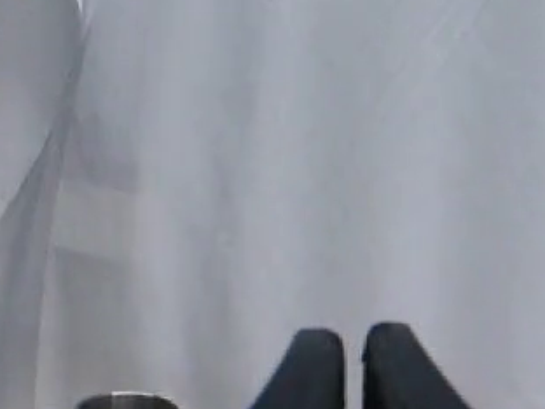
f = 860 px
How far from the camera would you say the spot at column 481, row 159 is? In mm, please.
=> Approx. 739 millimetres
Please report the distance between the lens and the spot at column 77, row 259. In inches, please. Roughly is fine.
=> Approx. 38 inches
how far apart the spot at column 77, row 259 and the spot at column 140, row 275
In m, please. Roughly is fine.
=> Approx. 0.09 metres
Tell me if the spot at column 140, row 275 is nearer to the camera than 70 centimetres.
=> No
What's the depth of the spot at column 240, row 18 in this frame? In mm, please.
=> Approx. 852 millimetres
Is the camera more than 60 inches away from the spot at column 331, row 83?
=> No
